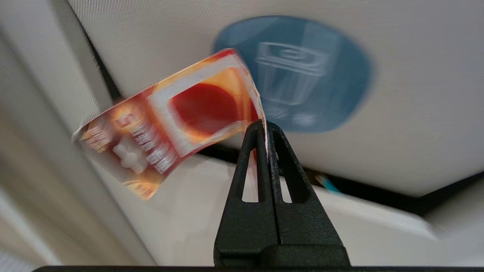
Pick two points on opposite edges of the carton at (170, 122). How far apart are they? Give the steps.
True size: about 5.7 cm
Edges: (149, 87), (190, 155)
Apparent size = sqrt((190 - 149)^2 + (155 - 87)^2) = 79 px
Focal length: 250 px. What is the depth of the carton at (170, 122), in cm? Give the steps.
Distance from the camera = focal length * true size / apparent size = 250 * 5.7 / 79 = 18.0 cm
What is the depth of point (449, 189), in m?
0.188
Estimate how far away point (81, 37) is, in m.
0.150
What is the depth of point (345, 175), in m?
0.207
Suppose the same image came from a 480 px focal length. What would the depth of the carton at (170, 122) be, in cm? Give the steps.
Distance from the camera = focal length * true size / apparent size = 480 * 5.7 / 79 = 34.6 cm
